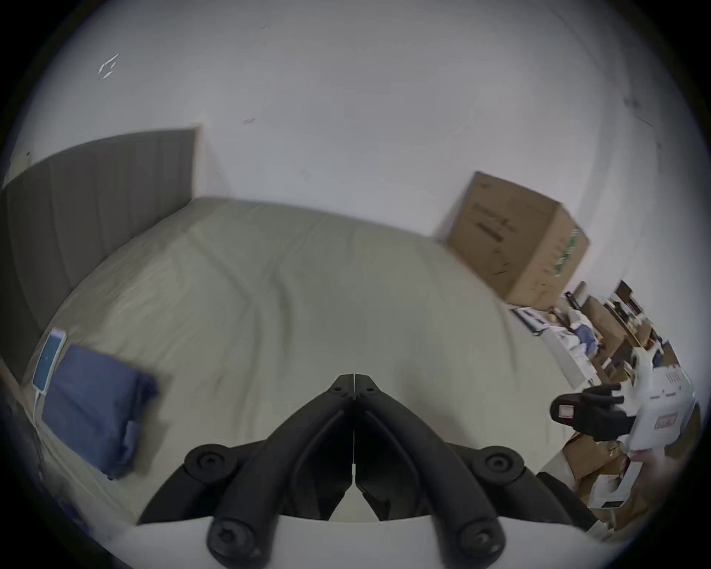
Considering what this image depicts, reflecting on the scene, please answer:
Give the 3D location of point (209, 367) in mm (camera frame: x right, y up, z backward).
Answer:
(-224, -126, -255)

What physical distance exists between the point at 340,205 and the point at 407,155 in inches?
17.36

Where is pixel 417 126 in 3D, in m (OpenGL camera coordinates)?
(0.311, 0.797, -0.835)

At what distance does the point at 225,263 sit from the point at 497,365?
2.405 ft

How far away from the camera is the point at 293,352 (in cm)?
33.0

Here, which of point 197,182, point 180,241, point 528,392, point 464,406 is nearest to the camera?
point 464,406

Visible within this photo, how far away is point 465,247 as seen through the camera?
3.516 ft

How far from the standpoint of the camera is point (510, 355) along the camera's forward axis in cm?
47.6

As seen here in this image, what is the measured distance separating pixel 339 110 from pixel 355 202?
1.584 feet

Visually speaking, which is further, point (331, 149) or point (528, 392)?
point (331, 149)

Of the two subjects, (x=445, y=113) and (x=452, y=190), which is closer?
(x=445, y=113)

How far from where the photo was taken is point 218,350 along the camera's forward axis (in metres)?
0.285

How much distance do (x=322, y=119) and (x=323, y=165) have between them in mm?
232

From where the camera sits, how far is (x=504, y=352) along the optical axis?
479 millimetres

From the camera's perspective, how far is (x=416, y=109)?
0.777m

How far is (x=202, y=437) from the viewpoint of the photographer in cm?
17.2

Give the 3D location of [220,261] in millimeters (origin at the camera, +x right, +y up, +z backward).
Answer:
(-347, 61, -465)

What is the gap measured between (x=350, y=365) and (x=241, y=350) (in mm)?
184

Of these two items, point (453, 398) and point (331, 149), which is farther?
point (331, 149)

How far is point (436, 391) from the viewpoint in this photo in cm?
33.5

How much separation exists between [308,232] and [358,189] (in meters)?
0.438

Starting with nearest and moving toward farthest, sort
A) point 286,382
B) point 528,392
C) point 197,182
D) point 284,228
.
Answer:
point 286,382 < point 528,392 < point 284,228 < point 197,182

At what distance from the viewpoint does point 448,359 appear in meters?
0.410
